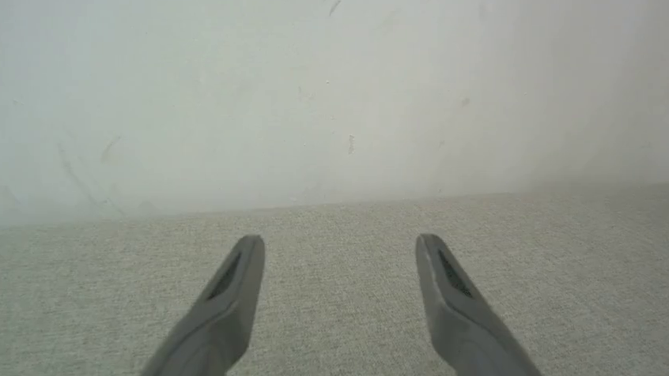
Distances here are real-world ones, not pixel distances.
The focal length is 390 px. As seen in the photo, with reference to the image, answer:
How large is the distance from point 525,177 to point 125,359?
17.84 inches

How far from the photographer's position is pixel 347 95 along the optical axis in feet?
1.20

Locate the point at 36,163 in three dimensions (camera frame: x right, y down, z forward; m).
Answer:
(-0.249, -0.020, 0.333)

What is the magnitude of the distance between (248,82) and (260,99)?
0.02 meters

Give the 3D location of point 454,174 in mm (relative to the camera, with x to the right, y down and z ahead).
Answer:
(137, -16, 441)

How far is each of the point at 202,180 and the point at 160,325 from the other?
0.21 meters

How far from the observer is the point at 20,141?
0.32 metres

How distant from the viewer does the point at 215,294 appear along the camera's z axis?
0.274 feet

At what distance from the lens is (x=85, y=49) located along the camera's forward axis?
30.1cm

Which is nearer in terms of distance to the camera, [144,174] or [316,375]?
[316,375]

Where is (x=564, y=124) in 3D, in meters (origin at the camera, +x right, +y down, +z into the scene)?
(0.273, -0.076, 0.448)

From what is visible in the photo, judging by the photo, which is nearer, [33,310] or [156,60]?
[33,310]

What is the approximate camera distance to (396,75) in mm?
369

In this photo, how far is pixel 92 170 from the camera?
13.59 inches

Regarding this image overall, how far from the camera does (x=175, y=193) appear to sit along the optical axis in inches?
14.75

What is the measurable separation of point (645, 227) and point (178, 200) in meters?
0.40

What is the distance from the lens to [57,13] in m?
0.29

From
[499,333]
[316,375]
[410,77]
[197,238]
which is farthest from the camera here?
[410,77]

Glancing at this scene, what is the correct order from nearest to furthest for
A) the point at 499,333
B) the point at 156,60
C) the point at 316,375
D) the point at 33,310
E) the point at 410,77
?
the point at 499,333
the point at 316,375
the point at 33,310
the point at 156,60
the point at 410,77

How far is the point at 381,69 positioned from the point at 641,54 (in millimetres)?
323

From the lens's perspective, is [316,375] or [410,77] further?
[410,77]

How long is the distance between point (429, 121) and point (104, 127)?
299 mm

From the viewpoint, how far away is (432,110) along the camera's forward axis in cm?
39.7
